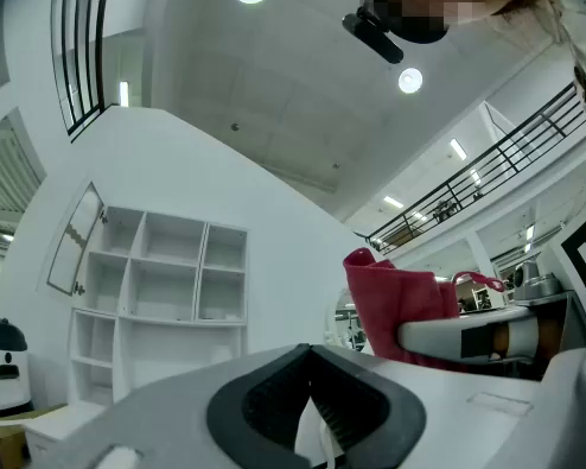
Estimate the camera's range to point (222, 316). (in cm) 107.3
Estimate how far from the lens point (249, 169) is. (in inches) 76.4
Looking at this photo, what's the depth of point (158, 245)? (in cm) 112.1
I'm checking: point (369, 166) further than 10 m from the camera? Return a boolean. False
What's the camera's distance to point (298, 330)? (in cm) 124.1
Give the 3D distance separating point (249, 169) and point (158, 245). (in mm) 1226
